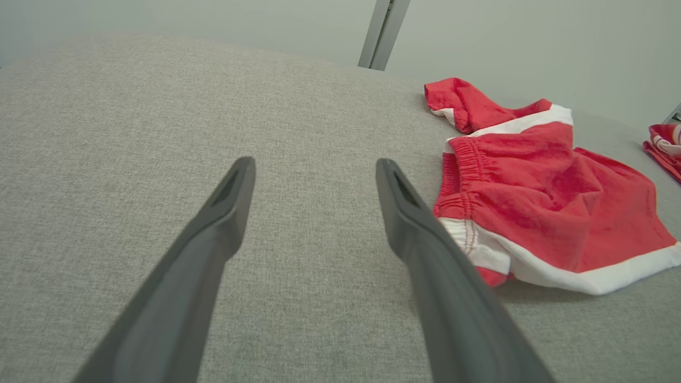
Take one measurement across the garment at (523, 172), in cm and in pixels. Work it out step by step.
True span ≈ 26.8 cm
Opposite edges: (452, 78), (613, 290)
Span in the image = √((613 − 452)² + (290 − 78)²) = 266 px
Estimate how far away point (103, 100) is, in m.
0.279
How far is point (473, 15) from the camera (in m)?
0.727
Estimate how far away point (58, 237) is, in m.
0.172
